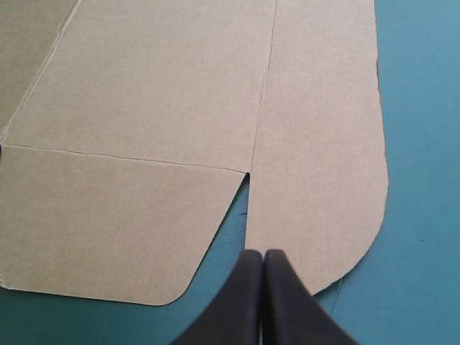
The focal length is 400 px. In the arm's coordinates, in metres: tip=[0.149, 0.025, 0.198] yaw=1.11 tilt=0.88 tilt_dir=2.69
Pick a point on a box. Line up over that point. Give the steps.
Box: pixel (162, 95)
Going straight down, the gripper lands at: (258, 337)
Error right in the picture ≈ -0.078 m
Error up in the picture ≈ 0.175 m
Picture right, in the arm's axes = (cos(yaw), sin(yaw)) = (cos(1.11), sin(1.11)) = (0.445, 0.896)
Picture up, in the arm's axes = (-sin(yaw), cos(yaw)) = (-0.896, 0.445)
Move = error right × picture right + error up × picture up = -0.078 × (0.445, 0.896) + 0.175 × (-0.896, 0.445) = (-0.192, 0.008) m
Target = tip + move = (0.149, 0.025) + (-0.192, 0.008) = (-0.043, 0.033) m
Distance to move = √((-0.192)² + 0.008²) = 0.192 m
Lined up before the move (within 0.02 m)? 0.192 ≥ 0.02, so no
